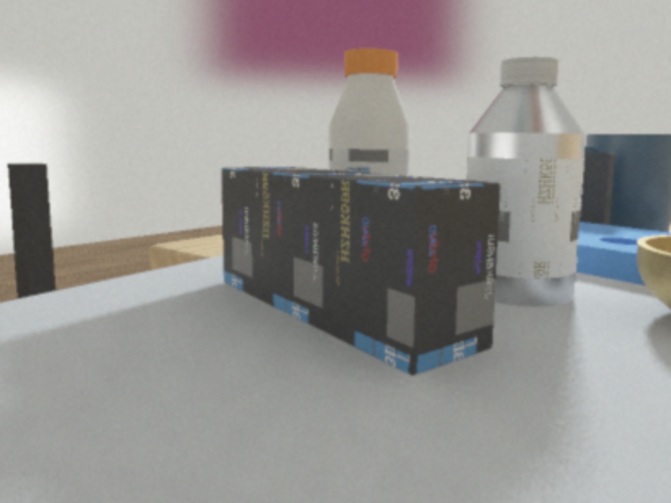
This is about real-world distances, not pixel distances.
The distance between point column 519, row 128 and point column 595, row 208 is 23.6 centimeters.
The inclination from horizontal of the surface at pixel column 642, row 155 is 89 deg.
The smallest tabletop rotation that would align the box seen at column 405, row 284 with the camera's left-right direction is 55 deg.
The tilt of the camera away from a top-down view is 79 deg.
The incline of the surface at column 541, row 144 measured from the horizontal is 90 deg.
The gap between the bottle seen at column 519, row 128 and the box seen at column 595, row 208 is 16.9 centimeters.
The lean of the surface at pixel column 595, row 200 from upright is 0 deg.
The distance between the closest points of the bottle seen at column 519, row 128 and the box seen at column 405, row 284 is 5.3 centimeters.
